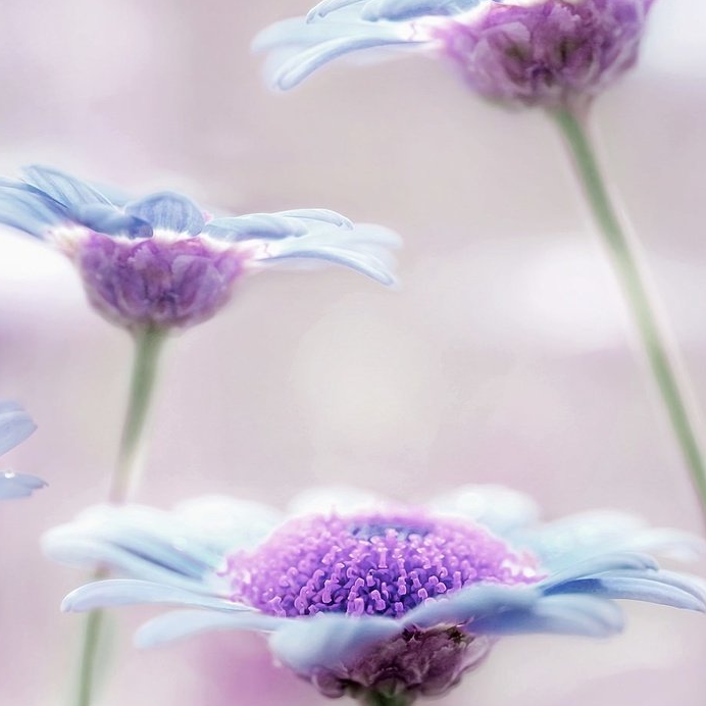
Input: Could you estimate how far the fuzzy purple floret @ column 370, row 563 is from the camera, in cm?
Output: about 10.6 cm
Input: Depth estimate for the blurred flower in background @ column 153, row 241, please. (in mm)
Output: about 111 mm
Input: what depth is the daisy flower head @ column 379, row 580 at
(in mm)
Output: about 105 mm
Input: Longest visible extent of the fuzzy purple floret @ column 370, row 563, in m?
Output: about 0.018 m
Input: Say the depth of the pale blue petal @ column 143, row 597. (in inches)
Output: about 3.8 in
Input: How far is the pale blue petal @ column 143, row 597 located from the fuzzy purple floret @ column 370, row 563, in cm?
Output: about 1.5 cm
